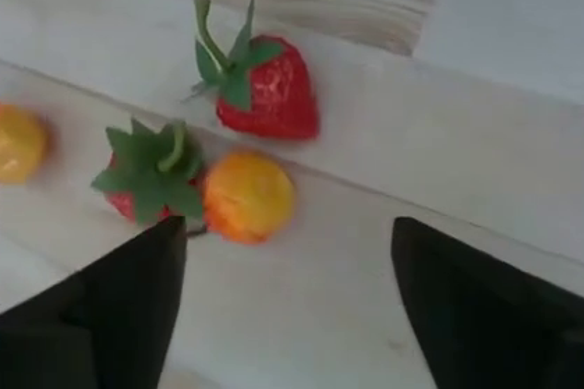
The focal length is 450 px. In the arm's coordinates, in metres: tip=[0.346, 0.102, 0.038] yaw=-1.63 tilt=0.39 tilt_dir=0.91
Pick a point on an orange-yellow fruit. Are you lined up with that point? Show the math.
Orange-yellow fruit: at (247, 195)
Going straight down, the gripper lands at: (325, 190)
Gap right in the image ≈ -0.020 m
Gap up in the image ≈ 0.002 m
Image right, in the arm's axes = (cos(yaw), sin(yaw)) = (cos(-1.63), sin(-1.63)) = (-0.059, -0.998)
Image up, in the arm's axes = (-sin(yaw), cos(yaw)) = (0.998, -0.059)
Move = gap right * image right + gap up * image up = -0.020 * (-0.059, -0.998) + 0.002 * (0.998, -0.059) = (0.003, 0.020) m
Target = tip + move = (0.346, 0.102) + (0.003, 0.020) = (0.349, 0.122) m
Length of the move = sqrt(0.003^2 + 0.020^2) = 0.02022 m
Lined up (within 0.02 m)? 0.02022 >= 0.02, so no
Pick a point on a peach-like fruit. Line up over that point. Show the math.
Peach-like fruit: at (0, 141)
Going straight down, the gripper lands at: (325, 190)
Gap right in the image ≈ -0.114 m
Gap up in the image ≈ 0.015 m
Image right, in the arm's axes = (cos(yaw), sin(yaw)) = (cos(-1.63), sin(-1.63)) = (-0.059, -0.998)
Image up, in the arm's axes = (-sin(yaw), cos(yaw)) = (0.998, -0.059)
Move = gap right * image right + gap up * image up = -0.114 * (-0.059, -0.998) + 0.015 * (0.998, -0.059) = (0.022, 0.113) m
Target = tip + move = (0.346, 0.102) + (0.022, 0.113) = (0.368, 0.215) m
Length of the move = sqrt(0.022^2 + 0.113^2) = 0.115 m
Lined up to begin with (within 0.02 m)? 0.115 >= 0.02, so no
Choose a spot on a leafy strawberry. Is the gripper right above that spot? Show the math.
Leafy strawberry: at (151, 176)
Going straight down, the gripper lands at: (325, 190)
Gap right in the image ≈ -0.052 m
Gap up in the image ≈ 0.007 m
Image right, in the arm's axes = (cos(yaw), sin(yaw)) = (cos(-1.63), sin(-1.63)) = (-0.059, -0.998)
Image up, in the arm's axes = (-sin(yaw), cos(yaw)) = (0.998, -0.059)
Move = gap right * image right + gap up * image up = -0.052 * (-0.059, -0.998) + 0.007 * (0.998, -0.059) = (0.010, 0.051) m
Target = tip + move = (0.346, 0.102) + (0.010, 0.051) = (0.356, 0.153) m
Length of the move = sqrt(0.010^2 + 0.051^2) = 0.052 m
Lined up (within 0.02 m)? 0.052 >= 0.02, so no
